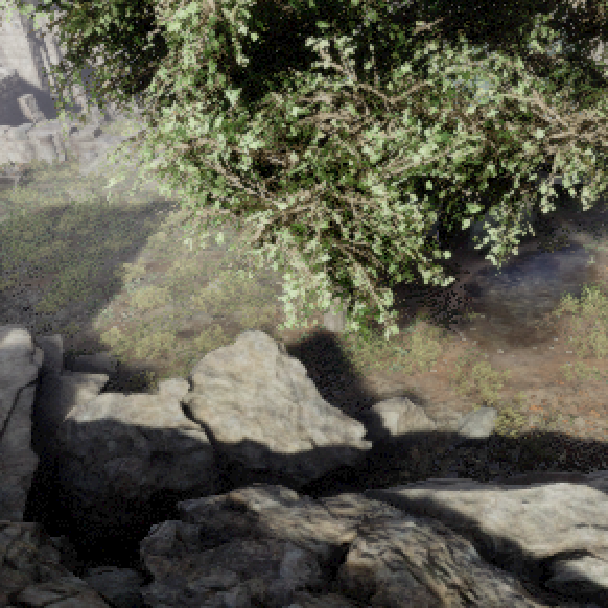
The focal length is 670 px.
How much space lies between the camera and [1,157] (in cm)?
3197

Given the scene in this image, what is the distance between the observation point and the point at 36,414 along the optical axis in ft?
41.6

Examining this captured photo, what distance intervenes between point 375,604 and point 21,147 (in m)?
31.0

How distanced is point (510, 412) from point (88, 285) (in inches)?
488

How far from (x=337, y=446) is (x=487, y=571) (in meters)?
4.46

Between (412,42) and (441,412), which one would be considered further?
(441,412)

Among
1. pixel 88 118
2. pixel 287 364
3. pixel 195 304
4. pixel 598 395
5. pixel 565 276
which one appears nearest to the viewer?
pixel 287 364

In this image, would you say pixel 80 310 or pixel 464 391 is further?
pixel 80 310

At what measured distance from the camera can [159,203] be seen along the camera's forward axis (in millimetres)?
24377

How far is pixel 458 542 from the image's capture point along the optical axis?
6400 mm

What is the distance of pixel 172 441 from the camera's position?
1056cm

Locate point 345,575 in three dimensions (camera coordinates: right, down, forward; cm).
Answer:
(36, 240, 581)

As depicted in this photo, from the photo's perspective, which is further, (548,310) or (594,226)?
(594,226)

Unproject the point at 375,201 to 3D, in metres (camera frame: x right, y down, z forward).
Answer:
(0.63, -0.89, 5.98)

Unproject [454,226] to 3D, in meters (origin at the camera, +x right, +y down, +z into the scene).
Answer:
(4.14, -2.09, 18.62)

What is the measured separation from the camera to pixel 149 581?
579cm

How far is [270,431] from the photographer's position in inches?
414

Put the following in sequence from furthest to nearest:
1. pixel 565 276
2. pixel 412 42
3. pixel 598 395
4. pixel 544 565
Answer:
pixel 565 276 → pixel 598 395 → pixel 412 42 → pixel 544 565

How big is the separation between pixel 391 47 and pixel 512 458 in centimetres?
696

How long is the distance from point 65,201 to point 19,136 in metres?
7.89

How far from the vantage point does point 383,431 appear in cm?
1198

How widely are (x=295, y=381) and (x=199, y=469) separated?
2106mm

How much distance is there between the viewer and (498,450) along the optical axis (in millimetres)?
11361
